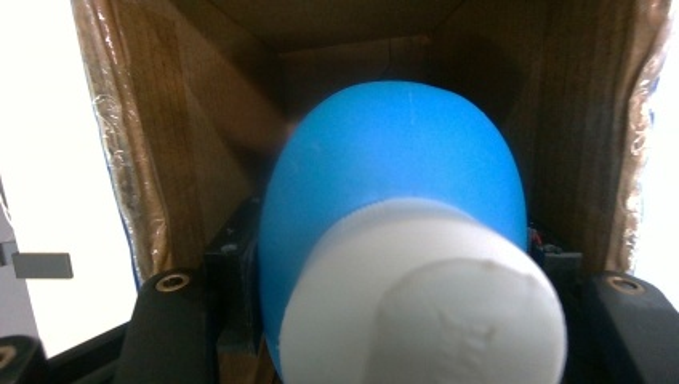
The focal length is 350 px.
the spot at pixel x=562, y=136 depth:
8.0cm
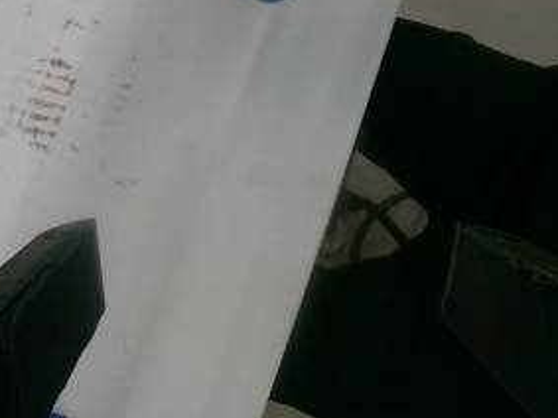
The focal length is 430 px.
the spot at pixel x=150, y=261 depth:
32.2cm
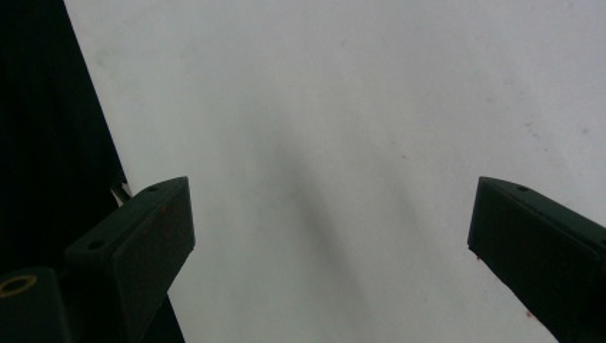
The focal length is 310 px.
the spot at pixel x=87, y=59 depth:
18.3cm
